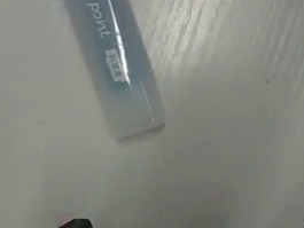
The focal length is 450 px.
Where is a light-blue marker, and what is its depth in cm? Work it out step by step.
Pixel: (106, 30)
Edge pixels: (72, 24), (130, 5)
Apparent size = sqrt((130 - 72)^2 + (24 - 5)^2) = 61 px
Real size: about 2.4 cm
Depth = focal length * real size / apparent size = 450 * 2.4 / 61 = 17.7 cm
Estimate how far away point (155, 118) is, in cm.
18.9
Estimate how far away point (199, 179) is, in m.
0.195
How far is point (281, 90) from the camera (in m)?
0.189
